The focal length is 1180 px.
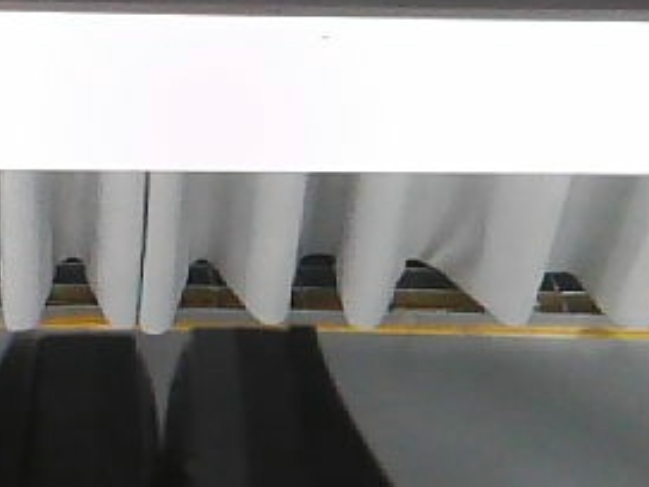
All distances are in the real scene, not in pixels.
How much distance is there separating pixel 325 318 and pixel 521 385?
0.741 feet

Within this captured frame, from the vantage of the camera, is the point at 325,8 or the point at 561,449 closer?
the point at 325,8

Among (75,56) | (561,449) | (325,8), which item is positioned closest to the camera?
(75,56)

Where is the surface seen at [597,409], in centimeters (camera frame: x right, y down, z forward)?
(29.3, 17.7, 137.7)

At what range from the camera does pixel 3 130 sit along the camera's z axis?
26.0 cm

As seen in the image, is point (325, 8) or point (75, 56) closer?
point (75, 56)

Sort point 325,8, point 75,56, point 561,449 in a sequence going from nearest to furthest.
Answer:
point 75,56, point 325,8, point 561,449

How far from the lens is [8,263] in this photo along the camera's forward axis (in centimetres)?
120.5

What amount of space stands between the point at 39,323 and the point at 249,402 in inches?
48.06

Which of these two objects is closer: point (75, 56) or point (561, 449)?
point (75, 56)

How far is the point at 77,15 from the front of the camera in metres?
0.273

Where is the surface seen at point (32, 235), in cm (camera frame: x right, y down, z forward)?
(-30.0, -0.6, 119.1)

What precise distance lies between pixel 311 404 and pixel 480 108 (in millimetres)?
189

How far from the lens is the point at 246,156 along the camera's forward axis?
0.922 ft

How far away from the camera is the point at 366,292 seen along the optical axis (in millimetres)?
1310

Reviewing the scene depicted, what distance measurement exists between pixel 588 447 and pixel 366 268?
0.980ft

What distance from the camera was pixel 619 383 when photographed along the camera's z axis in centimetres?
141.2

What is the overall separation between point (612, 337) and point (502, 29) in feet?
3.958

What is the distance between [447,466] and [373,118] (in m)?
1.048

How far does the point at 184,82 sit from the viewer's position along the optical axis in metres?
0.264

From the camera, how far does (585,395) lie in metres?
1.389

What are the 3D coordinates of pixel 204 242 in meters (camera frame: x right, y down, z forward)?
(-0.132, 0.000, 1.297)

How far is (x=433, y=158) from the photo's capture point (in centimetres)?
29.1
